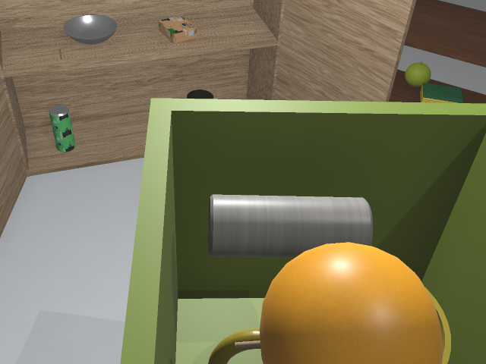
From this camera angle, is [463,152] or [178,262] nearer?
[463,152]

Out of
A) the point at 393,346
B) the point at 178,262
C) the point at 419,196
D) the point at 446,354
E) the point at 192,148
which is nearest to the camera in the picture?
the point at 393,346

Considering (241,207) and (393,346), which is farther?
(241,207)

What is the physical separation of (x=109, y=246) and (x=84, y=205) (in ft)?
0.541

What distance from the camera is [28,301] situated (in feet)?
4.173

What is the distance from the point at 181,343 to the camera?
387 mm

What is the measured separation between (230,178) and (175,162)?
3.4cm

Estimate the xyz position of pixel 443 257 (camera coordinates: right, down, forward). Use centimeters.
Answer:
(13.3, 5.0, 37.8)

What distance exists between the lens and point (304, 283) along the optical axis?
209 millimetres

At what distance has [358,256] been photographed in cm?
21.4

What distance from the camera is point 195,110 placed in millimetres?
303

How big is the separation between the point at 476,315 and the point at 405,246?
70mm

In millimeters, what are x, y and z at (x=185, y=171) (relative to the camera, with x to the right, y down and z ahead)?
(-33, -6, 331)

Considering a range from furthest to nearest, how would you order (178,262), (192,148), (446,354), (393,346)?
(178,262) > (192,148) > (446,354) > (393,346)

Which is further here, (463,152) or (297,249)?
(463,152)

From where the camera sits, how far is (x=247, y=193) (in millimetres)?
346

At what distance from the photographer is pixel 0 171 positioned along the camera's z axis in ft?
4.529

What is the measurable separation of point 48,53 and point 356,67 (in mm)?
765

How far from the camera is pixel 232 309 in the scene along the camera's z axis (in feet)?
1.344

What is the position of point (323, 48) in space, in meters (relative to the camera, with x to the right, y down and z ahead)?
(0.202, -0.336, 1.435)

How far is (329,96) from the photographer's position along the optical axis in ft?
4.887

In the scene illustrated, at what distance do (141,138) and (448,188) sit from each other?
1.424 metres

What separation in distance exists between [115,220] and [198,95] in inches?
19.00
